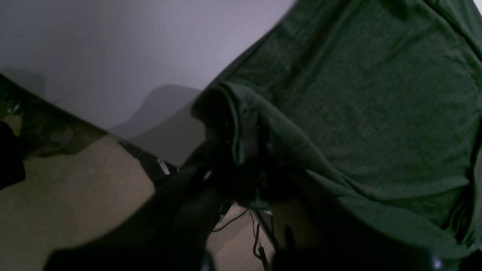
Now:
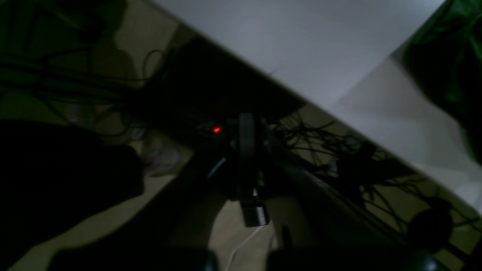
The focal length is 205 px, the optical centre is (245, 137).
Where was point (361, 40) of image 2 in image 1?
[169, 74]
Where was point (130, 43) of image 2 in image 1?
out of view
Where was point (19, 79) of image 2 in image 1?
out of view
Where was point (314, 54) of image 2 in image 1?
[115, 85]
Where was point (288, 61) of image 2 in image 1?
[82, 90]
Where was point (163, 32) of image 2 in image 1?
out of view
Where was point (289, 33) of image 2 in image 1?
[80, 57]
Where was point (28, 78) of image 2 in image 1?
out of view
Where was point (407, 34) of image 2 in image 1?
[217, 72]
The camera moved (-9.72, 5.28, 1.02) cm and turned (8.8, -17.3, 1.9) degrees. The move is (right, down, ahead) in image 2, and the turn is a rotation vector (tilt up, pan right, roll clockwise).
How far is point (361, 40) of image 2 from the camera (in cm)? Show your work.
Same point in image 1: (169, 74)
Lens distortion: small
Corrected for the turn = (169, 74) rotated by (-8.8, 17.3, -1.9) degrees = (234, 111)
Disparity in x = 234 − 361 = -127 px
Pixels from centre = 234 − 245 = -11 px
Depth = (focal length × move right − pixels from centre × move ahead) / disparity = (205 × (-9.72) − (-11) × 1.02) / (-127) = (-1992.6 − (-11.22)) / (-127) = -1981.38 / (-127) = 15.6 cm
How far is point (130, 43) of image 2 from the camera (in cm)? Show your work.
Same point in image 1: out of view, so can't triangulate
Depth by eye ≈ 90.2 cm
